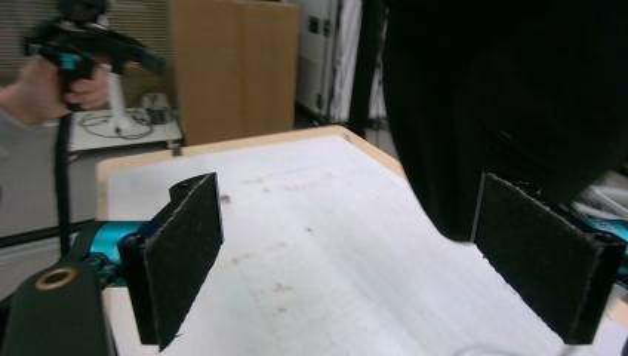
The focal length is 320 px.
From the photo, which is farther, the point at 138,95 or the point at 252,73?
the point at 138,95

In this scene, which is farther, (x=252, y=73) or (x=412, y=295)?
(x=252, y=73)

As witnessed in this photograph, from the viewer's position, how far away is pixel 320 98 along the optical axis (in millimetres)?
2400

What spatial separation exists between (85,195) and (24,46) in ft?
4.986

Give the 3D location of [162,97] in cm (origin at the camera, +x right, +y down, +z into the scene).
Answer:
(-109.5, -58.0, 231.8)

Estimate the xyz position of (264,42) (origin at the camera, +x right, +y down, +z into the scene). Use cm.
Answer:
(-30.2, -82.7, 196.7)

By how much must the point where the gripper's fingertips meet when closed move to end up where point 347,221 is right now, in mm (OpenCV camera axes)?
(43, 62, 387)

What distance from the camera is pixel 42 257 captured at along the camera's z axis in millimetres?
1214

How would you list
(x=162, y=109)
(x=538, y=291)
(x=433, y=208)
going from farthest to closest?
(x=162, y=109), (x=433, y=208), (x=538, y=291)

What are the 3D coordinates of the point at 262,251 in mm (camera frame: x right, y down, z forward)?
(-68, 99, 430)

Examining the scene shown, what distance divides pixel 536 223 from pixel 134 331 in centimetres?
36.7

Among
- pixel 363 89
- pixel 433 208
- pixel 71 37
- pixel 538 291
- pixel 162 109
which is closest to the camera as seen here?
pixel 538 291

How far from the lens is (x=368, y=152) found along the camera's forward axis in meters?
0.771

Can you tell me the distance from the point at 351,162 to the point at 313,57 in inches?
74.29

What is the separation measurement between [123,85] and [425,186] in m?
2.677

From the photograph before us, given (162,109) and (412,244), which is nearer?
(412,244)

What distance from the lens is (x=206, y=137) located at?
2097 millimetres

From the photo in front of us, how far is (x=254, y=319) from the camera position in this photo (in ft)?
1.115

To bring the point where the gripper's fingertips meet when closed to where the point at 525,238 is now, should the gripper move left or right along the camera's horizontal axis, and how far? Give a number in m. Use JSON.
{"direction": "right", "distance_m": 0.042}

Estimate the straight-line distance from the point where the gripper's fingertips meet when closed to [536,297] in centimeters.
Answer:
6.1

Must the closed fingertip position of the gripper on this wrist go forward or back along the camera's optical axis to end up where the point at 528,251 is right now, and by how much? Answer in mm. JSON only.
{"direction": "back", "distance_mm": 36}

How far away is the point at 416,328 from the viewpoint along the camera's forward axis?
1.129ft

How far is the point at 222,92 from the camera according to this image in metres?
2.002

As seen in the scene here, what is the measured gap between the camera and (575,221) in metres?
0.065

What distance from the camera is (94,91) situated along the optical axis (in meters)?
0.422

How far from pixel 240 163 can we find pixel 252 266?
11.27 inches

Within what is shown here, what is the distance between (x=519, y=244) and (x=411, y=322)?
31.0 centimetres
